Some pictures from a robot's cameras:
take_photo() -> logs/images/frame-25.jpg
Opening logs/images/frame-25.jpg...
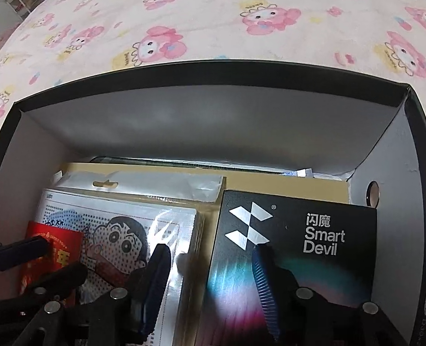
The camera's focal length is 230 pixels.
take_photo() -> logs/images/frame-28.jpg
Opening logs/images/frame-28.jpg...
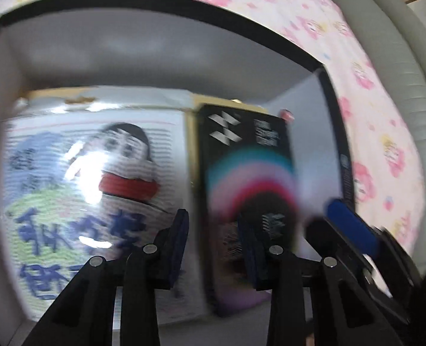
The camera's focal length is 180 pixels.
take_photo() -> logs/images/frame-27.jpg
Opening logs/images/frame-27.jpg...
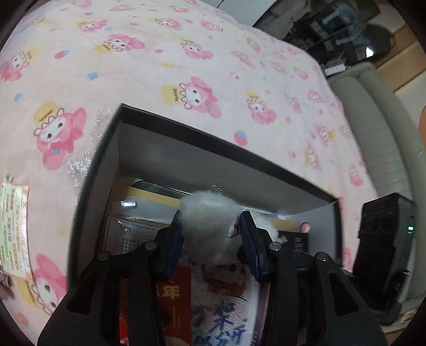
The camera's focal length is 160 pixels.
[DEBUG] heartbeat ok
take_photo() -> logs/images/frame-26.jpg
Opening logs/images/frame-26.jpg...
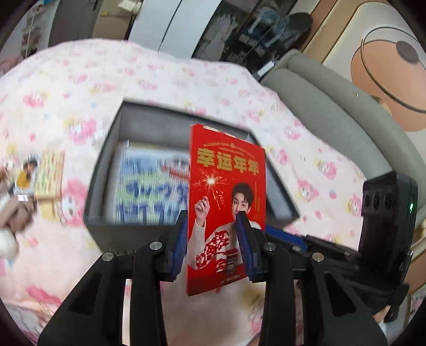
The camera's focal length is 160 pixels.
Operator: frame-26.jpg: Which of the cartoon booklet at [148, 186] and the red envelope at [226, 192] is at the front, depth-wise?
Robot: red envelope
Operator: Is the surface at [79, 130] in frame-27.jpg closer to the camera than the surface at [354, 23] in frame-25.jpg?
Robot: yes
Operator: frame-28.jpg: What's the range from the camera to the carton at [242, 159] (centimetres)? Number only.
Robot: 14.2
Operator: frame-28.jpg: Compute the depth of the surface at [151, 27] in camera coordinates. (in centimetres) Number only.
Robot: 7.9
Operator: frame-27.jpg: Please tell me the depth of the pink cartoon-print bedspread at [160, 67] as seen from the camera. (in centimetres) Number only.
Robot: 22.5
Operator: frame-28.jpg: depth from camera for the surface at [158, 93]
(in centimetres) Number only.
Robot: 13.9
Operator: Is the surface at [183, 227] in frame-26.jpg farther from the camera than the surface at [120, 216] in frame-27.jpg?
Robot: no
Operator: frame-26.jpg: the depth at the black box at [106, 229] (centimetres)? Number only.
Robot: 12.3
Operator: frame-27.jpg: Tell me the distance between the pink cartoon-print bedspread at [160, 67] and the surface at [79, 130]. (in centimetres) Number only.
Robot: 16.9
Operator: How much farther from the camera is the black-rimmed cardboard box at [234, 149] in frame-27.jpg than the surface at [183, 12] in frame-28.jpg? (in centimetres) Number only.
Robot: 4.6
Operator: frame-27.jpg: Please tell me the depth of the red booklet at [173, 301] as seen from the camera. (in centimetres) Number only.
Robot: 11.0
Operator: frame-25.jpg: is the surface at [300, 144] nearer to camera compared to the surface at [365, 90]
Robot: no
